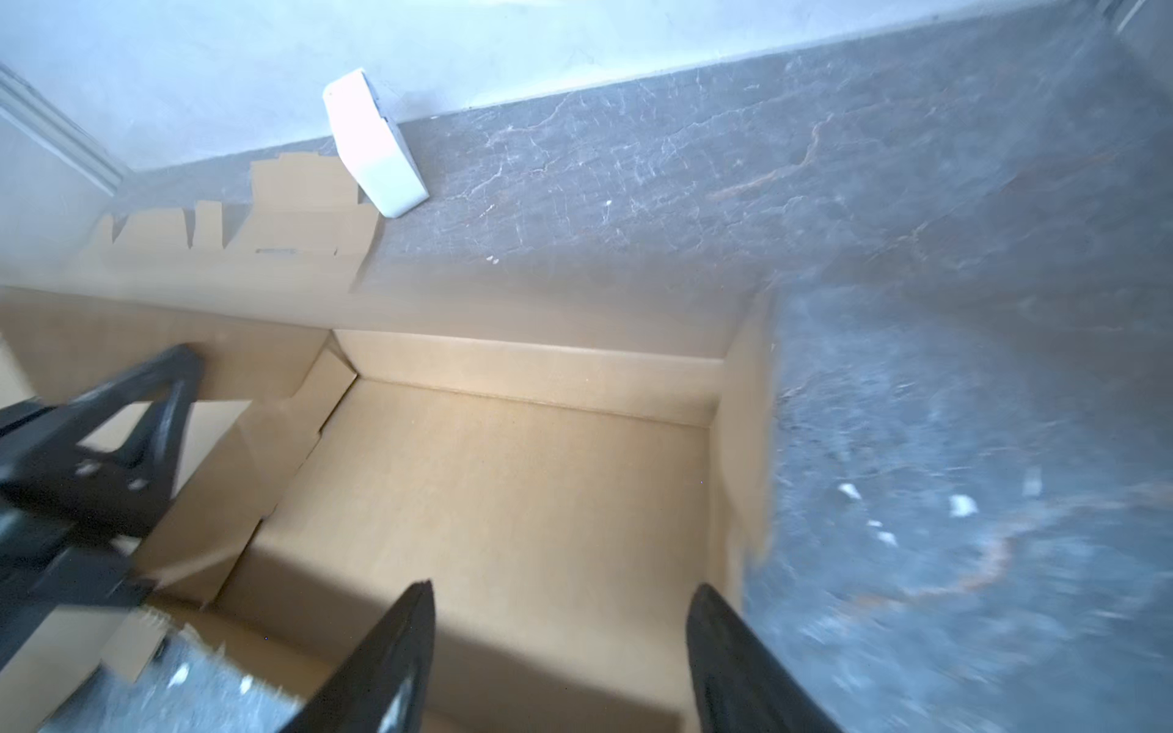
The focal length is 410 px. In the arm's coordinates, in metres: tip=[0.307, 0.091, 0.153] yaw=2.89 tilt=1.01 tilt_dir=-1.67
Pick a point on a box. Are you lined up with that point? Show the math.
Box: at (556, 479)
Going straight down, the gripper lands at: (617, 614)
Gap right in the image ≈ -0.033 m
Gap up in the image ≈ 0.068 m
Image right, in the arm's axes = (cos(yaw), sin(yaw)) = (cos(2.89), sin(2.89)) = (-0.969, 0.249)
Image up, in the arm's axes = (-sin(yaw), cos(yaw)) = (-0.249, -0.969)
Move = gap right × image right + gap up × image up = -0.033 × (-0.969, 0.249) + 0.068 × (-0.249, -0.969) = (0.015, -0.074) m
Goal = tip + move = (0.307, 0.091) + (0.015, -0.074) = (0.322, 0.017) m
Distance to move = √(0.015² + (-0.074)²) = 0.076 m
Lined up (within 0.02 m)? 0.076 ≥ 0.02, so no
